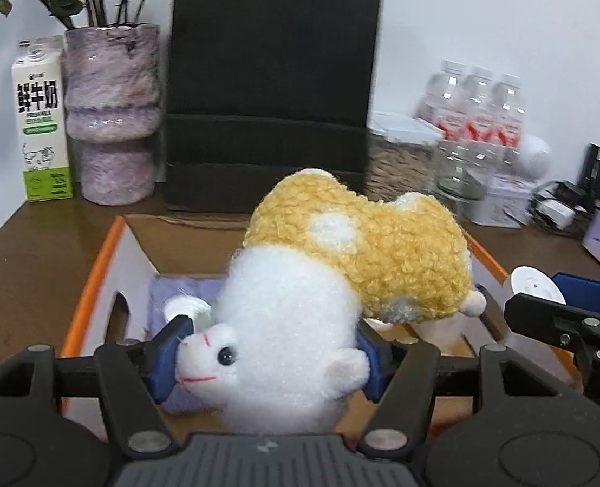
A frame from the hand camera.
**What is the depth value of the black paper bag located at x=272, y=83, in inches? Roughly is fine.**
18 in from the camera.

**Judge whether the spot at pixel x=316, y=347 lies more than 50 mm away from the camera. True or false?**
True

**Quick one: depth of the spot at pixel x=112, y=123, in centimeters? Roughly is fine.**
The depth is 44 cm.

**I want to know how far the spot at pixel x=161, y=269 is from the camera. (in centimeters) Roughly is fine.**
It's about 38 cm away.

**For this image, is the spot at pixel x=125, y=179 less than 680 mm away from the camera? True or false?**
True

